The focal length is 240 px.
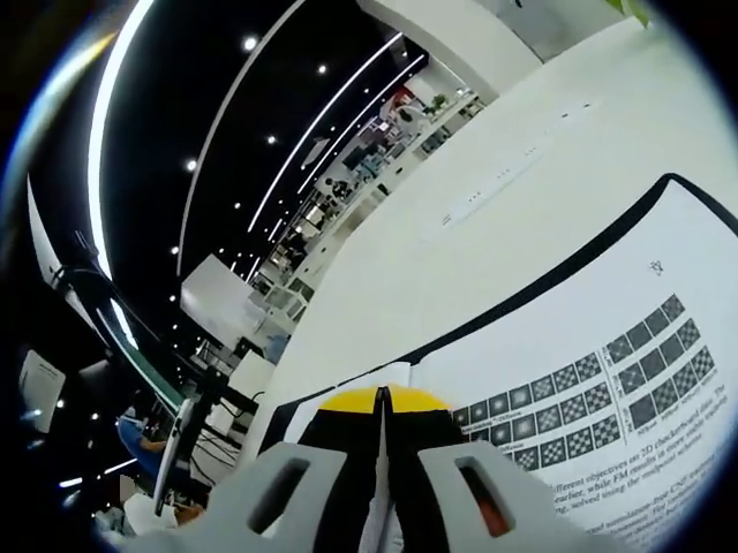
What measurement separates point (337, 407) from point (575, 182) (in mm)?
210

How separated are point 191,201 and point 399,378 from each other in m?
3.75

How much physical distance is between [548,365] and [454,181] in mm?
352

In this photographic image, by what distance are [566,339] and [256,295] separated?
3921 mm

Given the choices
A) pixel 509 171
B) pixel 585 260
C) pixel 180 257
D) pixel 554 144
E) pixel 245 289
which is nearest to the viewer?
pixel 585 260

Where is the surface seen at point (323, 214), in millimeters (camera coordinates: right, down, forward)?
(-1257, -1550, 5332)

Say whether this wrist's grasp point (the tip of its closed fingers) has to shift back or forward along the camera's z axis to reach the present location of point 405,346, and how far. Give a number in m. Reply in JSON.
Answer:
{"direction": "forward", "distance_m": 0.065}

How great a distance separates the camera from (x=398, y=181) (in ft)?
6.69

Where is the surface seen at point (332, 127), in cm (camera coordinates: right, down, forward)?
(-114.5, -388.5, 513.4)

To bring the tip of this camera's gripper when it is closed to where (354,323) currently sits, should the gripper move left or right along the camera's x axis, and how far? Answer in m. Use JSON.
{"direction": "left", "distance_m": 0.035}

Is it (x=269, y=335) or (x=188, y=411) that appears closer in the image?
(x=188, y=411)

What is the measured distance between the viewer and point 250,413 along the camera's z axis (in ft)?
1.49

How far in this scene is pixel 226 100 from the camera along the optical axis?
1.64 meters

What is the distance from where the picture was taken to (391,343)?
210 millimetres

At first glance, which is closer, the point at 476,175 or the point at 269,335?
the point at 476,175

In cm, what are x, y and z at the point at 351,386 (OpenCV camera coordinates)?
(-2.5, 9.5, 20.9)

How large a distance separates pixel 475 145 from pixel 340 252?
0.63 meters

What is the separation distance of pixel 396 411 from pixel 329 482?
0.04 metres

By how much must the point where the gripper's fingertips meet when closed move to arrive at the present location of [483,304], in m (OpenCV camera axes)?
(0.064, -0.048, 0.021)

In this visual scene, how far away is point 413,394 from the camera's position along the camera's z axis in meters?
0.10

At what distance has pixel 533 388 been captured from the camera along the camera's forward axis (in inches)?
3.04

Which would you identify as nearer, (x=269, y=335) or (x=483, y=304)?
(x=483, y=304)

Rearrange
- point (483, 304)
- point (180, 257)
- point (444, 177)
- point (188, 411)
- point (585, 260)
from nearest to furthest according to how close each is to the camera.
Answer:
point (585, 260) → point (483, 304) → point (188, 411) → point (444, 177) → point (180, 257)

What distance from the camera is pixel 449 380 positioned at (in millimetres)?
120

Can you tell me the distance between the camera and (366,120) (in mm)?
5162

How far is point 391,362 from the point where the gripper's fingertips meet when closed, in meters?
0.07

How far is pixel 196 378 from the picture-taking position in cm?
37.6
